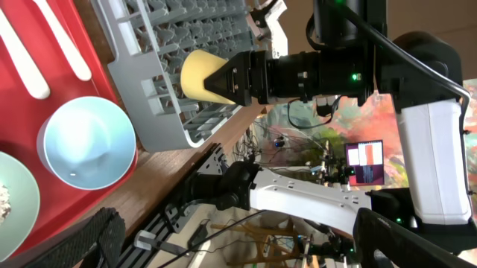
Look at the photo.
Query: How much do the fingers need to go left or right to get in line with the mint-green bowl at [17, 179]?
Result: 22.8 centimeters left
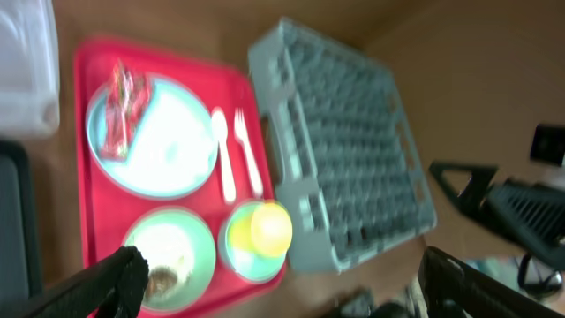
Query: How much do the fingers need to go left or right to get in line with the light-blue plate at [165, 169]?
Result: 17.4 centimeters left
